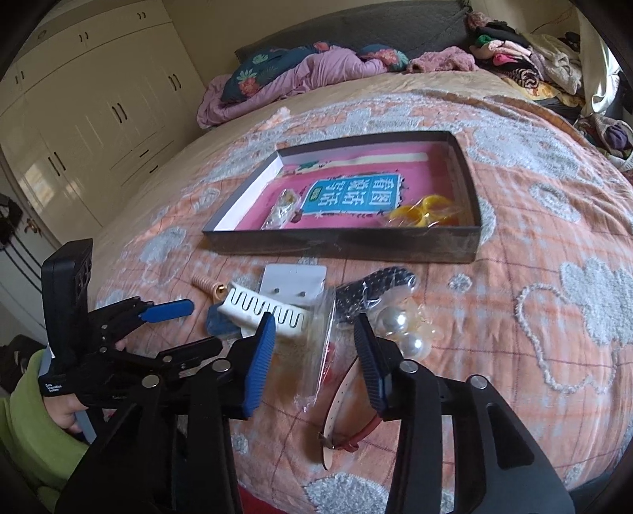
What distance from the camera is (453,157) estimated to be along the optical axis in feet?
0.865

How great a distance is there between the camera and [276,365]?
186mm

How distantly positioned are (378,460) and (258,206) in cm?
34.5

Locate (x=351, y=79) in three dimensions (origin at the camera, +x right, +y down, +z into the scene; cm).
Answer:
(21.9, -108.7, 115.9)

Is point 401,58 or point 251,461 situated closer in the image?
point 251,461

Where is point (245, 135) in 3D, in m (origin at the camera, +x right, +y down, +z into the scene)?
(-0.252, -0.457, 0.784)

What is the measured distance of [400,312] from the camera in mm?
159

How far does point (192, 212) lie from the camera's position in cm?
45.6

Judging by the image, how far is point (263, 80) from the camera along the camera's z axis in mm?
1209

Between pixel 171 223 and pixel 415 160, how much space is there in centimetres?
48.1

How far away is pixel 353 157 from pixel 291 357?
0.313m

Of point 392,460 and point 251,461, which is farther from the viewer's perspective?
point 251,461

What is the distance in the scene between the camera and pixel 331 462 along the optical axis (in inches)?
4.80

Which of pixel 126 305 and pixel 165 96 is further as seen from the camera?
pixel 165 96

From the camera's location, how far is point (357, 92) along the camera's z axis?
79.8 cm

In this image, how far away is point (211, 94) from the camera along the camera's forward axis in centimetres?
138.6

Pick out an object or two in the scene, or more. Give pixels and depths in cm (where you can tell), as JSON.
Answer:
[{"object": "clear bag", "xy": [321, 356]}, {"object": "orange patterned quilt", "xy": [534, 277]}, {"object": "earring card", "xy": [295, 283], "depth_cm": 22.6}, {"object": "red-strapped watch", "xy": [334, 413], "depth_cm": 14.6}, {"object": "shallow dark box", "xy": [344, 243], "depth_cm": 21.4}, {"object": "purple blanket", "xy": [320, 71], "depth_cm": 114.0}]
